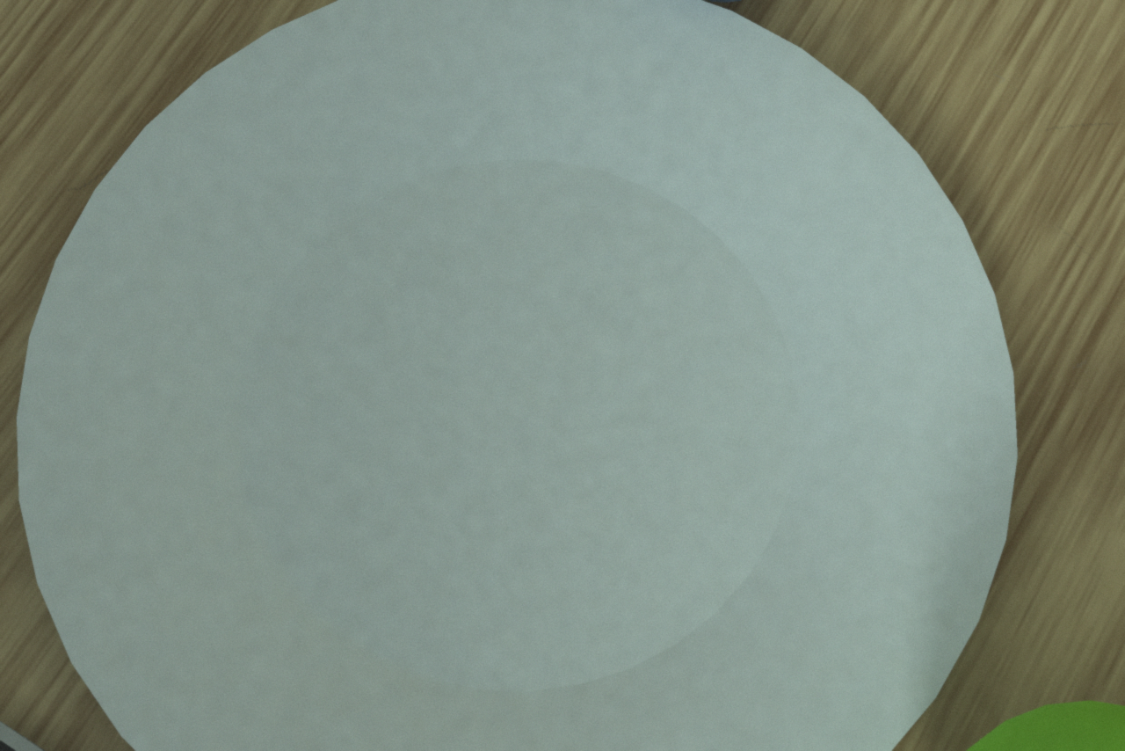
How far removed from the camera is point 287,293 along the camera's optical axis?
1.600 feet

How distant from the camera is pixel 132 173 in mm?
487

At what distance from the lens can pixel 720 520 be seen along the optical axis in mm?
465

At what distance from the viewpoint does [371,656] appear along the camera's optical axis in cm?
45.3

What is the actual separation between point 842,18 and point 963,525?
0.159 metres

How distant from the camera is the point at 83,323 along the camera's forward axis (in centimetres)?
47.4

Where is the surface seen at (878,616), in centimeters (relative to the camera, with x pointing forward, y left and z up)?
(44.7, -7.9, -6.0)

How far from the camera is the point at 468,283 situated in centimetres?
48.8

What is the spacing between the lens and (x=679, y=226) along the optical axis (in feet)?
1.622

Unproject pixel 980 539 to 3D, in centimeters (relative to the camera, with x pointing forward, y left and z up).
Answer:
(45.1, -10.6, -4.1)

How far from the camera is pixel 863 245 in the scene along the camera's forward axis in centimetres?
48.4

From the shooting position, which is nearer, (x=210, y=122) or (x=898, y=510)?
(x=898, y=510)

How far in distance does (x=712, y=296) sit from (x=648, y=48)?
0.074 m

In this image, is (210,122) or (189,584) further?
(210,122)

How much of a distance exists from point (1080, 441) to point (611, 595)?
0.133m

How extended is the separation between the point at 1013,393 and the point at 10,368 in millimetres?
268

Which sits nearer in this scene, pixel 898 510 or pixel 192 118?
pixel 898 510

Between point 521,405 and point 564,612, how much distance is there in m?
0.057

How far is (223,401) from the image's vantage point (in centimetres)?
47.5

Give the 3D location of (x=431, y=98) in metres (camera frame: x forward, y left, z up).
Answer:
(0.502, 0.037, 0.078)

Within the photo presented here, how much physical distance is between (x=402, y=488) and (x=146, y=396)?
0.072m
